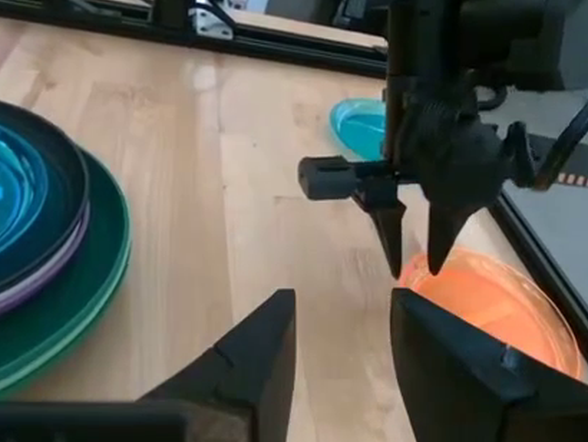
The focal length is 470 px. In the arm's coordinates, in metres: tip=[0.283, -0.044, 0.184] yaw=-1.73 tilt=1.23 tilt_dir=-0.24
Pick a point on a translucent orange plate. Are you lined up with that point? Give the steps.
Translucent orange plate: pixel (476, 287)
Where the gripper would land if it went straight down: below the picture
Gap right in the picture ≈ 0.203 m
Gap up in the picture ≈ 0.215 m
Picture right, in the arm's axes = (cos(yaw), sin(yaw)) = (cos(-1.73), sin(-1.73)) = (-0.159, -0.987)
Picture up, in the arm's axes = (-sin(yaw), cos(yaw)) = (0.987, -0.159)
Move = gap right × picture right + gap up × picture up = 0.203 × (-0.159, -0.987) + 0.215 × (0.987, -0.159) = (0.180, -0.235) m
Target = tip + move = (0.283, -0.044) + (0.180, -0.235) = (0.463, -0.279) m
Distance to move = √(0.180² + (-0.235)²) = 0.296 m
Lined up (within 0.02 m)? 0.296 ≥ 0.02, so no
